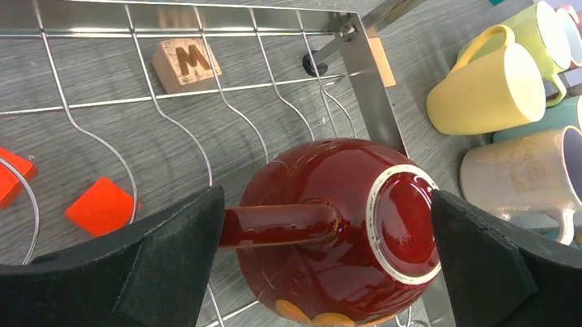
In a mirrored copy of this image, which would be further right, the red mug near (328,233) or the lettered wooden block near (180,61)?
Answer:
The lettered wooden block.
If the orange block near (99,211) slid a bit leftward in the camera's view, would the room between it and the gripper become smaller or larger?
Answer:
Larger.
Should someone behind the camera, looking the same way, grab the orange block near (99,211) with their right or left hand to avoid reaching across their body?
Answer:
Left.
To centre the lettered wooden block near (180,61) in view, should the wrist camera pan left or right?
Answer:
Left.
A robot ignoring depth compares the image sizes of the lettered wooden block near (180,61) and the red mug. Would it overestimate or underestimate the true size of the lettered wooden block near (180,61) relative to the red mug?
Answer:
Underestimate.
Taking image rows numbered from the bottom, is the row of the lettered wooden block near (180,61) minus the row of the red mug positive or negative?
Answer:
Positive.
